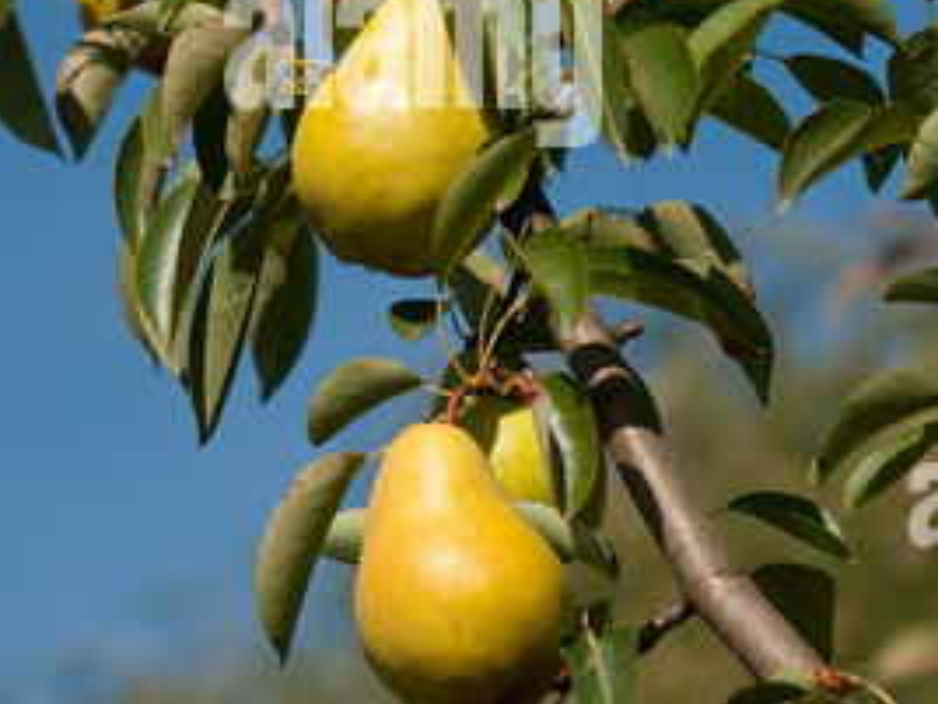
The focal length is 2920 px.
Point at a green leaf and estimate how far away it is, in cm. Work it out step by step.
Pixel: (222, 323)
Edge pixels: (201, 439), (246, 222)
Span in pixels = √((246 - 201)² + (439 - 222)²) = 222 px
Real span ≈ 7.8 cm
Depth = focal length × real span / span in pixels = 2920 × 7.8 / 222 = 102.6 cm
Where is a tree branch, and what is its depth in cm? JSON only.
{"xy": [593, 334], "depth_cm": 94.3}
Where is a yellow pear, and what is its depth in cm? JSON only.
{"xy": [393, 127], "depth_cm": 91.6}
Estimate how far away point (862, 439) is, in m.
0.922
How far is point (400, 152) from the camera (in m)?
0.914
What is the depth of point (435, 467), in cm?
90.6
